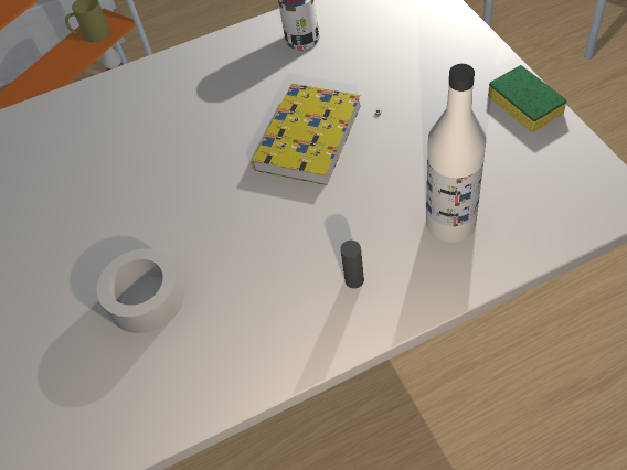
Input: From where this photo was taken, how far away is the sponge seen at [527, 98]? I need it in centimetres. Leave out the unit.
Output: 118.0
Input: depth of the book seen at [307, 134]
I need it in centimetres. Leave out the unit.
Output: 119.7
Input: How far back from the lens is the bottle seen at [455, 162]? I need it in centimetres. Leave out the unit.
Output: 92.5
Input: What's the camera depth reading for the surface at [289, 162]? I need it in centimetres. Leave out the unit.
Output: 116.5
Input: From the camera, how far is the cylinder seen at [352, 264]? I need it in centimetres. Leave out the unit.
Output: 99.1
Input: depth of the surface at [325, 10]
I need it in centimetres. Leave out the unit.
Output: 141.9
